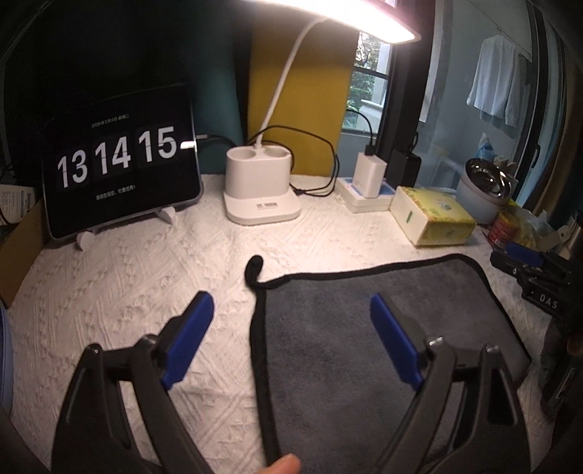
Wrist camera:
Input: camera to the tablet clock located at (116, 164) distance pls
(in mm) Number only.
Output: 220
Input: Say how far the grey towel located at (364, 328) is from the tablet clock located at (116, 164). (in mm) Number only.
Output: 346
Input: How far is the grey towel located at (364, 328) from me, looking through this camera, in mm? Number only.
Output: 172
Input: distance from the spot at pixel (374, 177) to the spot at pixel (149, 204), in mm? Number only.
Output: 317
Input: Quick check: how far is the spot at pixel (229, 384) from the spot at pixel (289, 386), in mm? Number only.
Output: 44
